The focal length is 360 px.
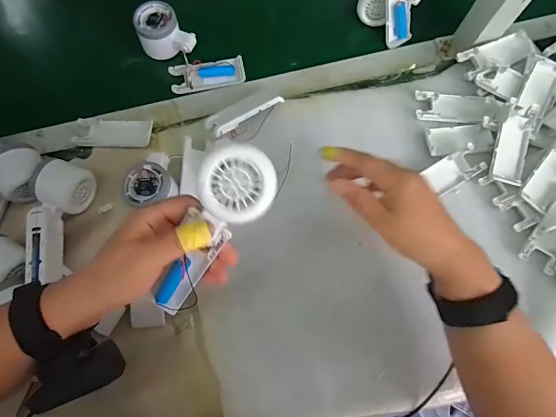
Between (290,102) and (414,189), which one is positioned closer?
(414,189)

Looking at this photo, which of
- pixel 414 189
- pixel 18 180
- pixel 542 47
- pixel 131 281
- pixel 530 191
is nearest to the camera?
pixel 131 281

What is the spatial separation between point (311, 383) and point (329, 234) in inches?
6.77

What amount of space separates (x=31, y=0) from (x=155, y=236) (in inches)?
27.89

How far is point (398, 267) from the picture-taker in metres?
0.42

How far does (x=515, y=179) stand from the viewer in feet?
1.53

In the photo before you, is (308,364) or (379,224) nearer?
(379,224)

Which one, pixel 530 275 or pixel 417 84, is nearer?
pixel 530 275

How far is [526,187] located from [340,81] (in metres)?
0.27

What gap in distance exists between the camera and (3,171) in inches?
15.78

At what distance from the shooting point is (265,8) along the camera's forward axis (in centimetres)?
55.9

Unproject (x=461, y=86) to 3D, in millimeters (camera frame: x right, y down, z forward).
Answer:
(249, -166, 517)

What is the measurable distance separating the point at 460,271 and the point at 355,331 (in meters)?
0.16

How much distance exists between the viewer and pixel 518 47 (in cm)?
51.0

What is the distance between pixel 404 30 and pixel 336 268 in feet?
1.16

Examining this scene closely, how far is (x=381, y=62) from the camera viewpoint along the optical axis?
522mm

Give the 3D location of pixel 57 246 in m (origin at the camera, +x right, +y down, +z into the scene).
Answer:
(-0.254, 0.044, 0.387)

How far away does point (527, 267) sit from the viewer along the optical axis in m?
0.44

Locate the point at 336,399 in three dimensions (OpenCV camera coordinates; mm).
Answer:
(64, 214, 393)

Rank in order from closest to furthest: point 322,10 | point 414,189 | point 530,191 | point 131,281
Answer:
point 131,281
point 414,189
point 530,191
point 322,10

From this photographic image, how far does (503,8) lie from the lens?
18.29 inches

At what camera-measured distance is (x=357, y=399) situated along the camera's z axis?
0.39m

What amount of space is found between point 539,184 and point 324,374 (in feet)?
1.15
